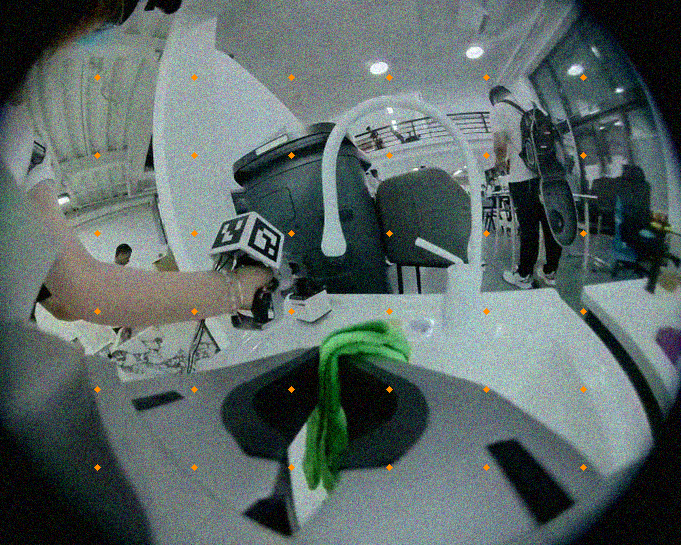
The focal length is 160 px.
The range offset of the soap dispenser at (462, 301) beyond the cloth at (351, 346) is 12 cm.
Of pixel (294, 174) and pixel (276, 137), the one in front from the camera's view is pixel (294, 174).
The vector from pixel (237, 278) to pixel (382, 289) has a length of 56 cm.
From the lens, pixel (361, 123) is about 410 cm away.
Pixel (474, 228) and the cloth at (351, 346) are 23 cm apart.
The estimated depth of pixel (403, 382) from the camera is 6 cm.
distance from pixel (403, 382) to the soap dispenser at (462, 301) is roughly 23 cm
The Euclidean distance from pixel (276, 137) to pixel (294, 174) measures 158 cm.
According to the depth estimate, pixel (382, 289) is 65 cm from the camera.
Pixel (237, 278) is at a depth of 20 cm.
